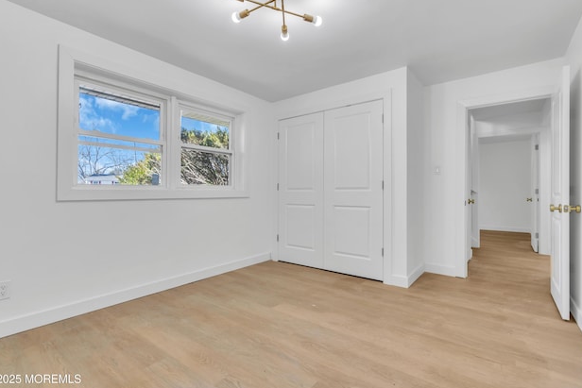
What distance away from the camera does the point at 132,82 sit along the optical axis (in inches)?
109

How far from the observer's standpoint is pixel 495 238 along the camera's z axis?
248 inches

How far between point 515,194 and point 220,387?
8.43m

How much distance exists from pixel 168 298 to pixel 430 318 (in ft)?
7.48

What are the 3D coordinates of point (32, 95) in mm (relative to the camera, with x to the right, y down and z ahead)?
(-1897, -721, 2133)

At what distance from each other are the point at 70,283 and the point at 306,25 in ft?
9.10

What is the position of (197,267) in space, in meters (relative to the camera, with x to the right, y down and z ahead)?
(-1.06, 0.84, 3.29)

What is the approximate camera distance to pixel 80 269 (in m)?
2.36

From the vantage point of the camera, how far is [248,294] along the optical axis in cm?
285

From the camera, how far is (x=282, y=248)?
4193mm

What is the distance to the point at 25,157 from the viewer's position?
210 centimetres

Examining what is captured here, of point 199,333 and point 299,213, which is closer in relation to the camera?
point 199,333

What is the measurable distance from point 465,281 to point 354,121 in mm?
2182

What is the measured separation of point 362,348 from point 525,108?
15.1 feet

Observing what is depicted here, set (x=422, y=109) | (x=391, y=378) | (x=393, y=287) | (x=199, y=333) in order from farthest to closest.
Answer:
(x=422, y=109) → (x=393, y=287) → (x=199, y=333) → (x=391, y=378)

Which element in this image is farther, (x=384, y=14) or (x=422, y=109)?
(x=422, y=109)

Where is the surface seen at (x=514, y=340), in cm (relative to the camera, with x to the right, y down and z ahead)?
(148, 97, 193)

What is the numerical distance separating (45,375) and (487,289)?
361 cm

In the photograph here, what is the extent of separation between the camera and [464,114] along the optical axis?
339 centimetres

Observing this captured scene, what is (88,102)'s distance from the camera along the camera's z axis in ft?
8.44

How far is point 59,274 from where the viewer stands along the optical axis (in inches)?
88.3

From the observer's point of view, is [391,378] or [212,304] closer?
[391,378]

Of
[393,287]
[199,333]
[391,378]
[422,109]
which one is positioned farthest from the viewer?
[422,109]
